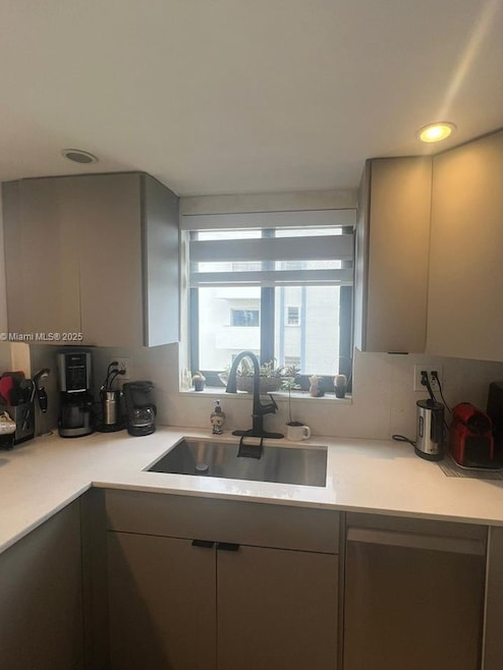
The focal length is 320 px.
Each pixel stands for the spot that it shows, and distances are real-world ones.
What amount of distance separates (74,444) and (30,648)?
0.78 meters

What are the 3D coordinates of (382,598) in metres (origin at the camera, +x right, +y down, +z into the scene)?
(0.47, 0.93, 1.09)

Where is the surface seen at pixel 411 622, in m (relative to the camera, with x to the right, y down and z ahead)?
(0.56, 1.01, 1.07)

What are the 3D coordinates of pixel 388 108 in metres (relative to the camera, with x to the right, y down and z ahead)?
(0.45, -0.73, 1.01)

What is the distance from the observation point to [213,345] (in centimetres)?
207

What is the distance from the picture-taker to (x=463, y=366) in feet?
5.06

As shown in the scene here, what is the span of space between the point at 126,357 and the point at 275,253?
1081mm

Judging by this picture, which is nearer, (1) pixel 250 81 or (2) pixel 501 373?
(1) pixel 250 81

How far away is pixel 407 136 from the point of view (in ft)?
3.80

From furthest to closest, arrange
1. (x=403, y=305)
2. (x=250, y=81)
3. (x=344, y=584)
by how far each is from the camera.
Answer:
1. (x=403, y=305)
2. (x=344, y=584)
3. (x=250, y=81)

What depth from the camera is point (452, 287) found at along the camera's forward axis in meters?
1.22

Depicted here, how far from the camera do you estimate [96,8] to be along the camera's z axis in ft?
2.40

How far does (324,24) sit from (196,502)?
58.1 inches

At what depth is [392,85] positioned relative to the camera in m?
0.90

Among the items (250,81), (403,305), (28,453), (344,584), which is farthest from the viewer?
(28,453)

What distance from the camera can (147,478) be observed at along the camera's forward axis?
51.8 inches

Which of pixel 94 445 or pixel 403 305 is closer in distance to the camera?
pixel 403 305

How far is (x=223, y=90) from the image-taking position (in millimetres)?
972

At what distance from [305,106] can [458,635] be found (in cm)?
184

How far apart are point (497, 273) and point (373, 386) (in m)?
0.80

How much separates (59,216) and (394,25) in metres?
1.57

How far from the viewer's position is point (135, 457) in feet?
4.99
